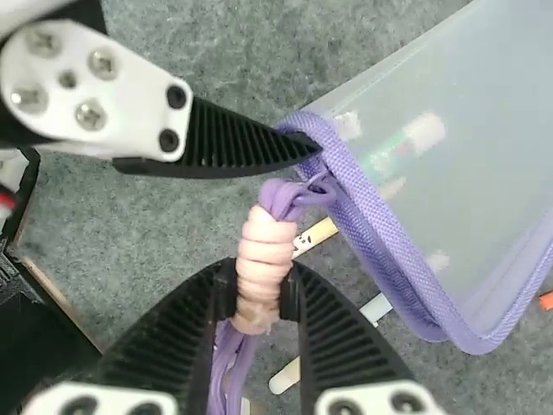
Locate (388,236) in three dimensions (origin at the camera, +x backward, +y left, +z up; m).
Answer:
(-0.147, -0.039, -0.011)

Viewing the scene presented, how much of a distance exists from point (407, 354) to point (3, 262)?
255mm

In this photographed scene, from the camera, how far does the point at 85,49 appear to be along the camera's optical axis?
0.246ft

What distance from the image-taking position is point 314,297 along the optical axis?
11.1 cm

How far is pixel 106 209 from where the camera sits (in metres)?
0.23

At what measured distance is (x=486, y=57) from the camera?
24.1 centimetres

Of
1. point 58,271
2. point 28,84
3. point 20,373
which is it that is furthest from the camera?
point 58,271

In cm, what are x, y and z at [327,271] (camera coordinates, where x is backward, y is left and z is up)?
(-24.8, -2.7, -4.1)

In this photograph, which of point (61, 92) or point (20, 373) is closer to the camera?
point (61, 92)

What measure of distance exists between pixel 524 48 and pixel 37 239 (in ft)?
1.04

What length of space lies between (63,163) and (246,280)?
0.16 meters

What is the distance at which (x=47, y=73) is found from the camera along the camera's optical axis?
7.1 centimetres

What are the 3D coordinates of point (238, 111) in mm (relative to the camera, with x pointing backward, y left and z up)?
(-231, 28, 57)

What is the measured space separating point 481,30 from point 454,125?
0.06 meters

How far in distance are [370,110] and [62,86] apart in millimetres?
187

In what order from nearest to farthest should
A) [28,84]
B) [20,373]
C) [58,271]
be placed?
1. [28,84]
2. [20,373]
3. [58,271]

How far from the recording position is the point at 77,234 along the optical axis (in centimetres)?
23.2

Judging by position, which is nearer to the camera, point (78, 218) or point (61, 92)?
point (61, 92)

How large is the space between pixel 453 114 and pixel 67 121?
0.737 feet

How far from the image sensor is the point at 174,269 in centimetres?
23.9

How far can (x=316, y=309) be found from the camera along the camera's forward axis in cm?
10.6

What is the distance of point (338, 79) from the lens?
23.5 cm
